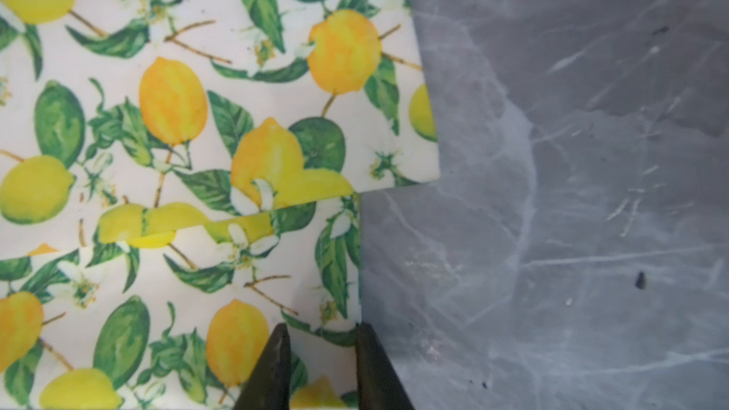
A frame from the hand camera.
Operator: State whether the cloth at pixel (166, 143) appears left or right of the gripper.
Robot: For the cloth at pixel (166, 143), it's left.
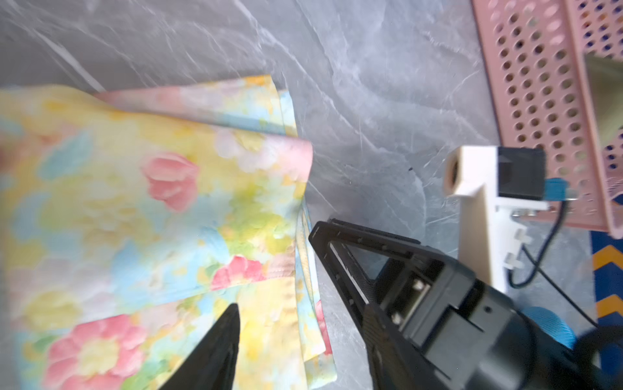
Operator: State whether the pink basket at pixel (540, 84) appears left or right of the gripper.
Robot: For the pink basket at pixel (540, 84), it's right.
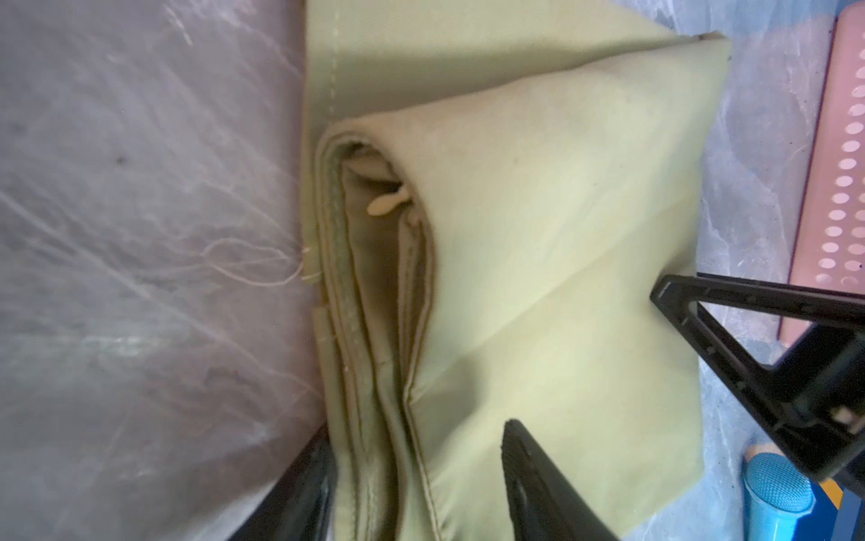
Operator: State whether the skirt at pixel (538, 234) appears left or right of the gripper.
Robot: For the skirt at pixel (538, 234), it's right.
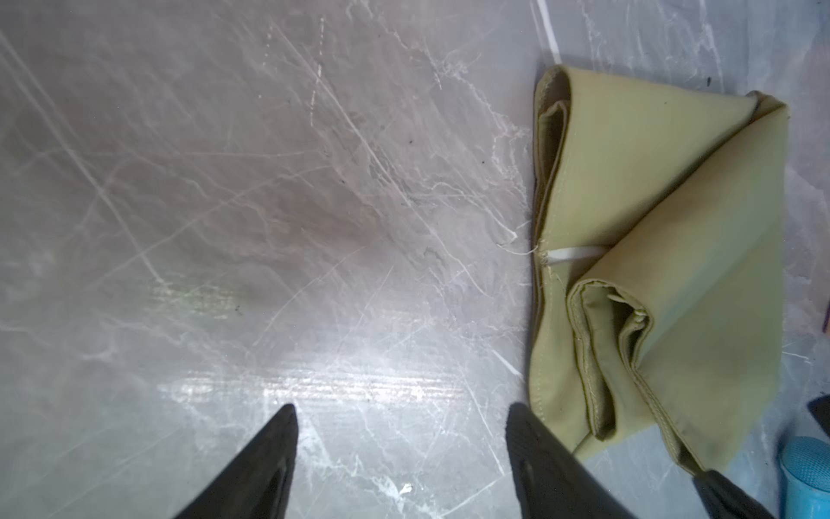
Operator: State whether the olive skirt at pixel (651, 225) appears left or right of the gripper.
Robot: For the olive skirt at pixel (651, 225), it's right.
